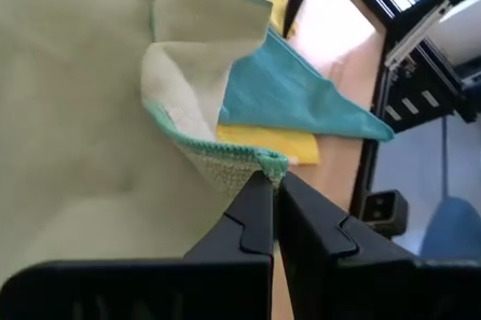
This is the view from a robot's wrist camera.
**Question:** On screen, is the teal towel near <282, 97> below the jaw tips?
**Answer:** No

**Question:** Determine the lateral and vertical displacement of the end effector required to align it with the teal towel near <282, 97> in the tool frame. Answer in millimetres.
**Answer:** Right by 38 millimetres, down by 45 millimetres

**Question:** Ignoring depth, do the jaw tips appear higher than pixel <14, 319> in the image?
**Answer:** Yes

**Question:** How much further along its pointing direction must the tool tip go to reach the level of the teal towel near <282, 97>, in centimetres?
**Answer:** About 28.5 centimetres

